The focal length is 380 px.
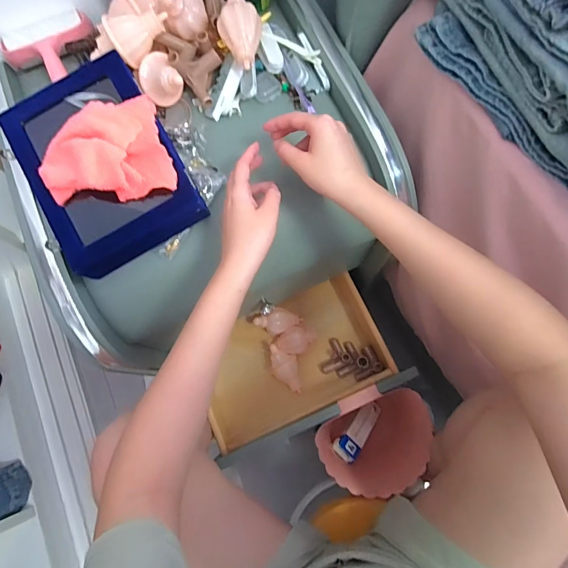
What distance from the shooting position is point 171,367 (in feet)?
1.12

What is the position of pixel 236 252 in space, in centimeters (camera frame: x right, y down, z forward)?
(-4.5, -3.0, 36.2)

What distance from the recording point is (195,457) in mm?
477

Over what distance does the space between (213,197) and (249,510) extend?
39.8cm

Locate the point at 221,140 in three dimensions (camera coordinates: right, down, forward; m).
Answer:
(-0.079, -0.181, 0.482)

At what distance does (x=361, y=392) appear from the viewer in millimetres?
630

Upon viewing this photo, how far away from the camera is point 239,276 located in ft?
1.16

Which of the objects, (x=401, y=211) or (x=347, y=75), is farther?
(x=347, y=75)

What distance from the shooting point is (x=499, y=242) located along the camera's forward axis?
425 millimetres

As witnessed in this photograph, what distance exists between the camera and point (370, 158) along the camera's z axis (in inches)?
18.75

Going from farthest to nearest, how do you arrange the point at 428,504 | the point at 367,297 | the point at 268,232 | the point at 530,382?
the point at 367,297
the point at 428,504
the point at 268,232
the point at 530,382

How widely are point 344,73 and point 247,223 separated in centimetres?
26.8

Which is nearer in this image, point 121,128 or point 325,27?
point 121,128

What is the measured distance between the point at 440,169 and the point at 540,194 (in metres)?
0.12

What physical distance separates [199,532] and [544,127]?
1.754ft

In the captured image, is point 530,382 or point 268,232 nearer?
point 530,382

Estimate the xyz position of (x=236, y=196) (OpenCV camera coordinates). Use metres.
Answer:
(-0.047, -0.086, 0.373)

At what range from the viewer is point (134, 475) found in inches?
12.06

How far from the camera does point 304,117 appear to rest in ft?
1.26

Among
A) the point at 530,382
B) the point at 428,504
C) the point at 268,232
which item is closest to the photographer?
the point at 530,382

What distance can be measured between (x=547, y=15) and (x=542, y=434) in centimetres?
32.1

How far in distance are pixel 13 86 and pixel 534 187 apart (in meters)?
0.65

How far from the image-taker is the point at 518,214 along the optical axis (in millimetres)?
389
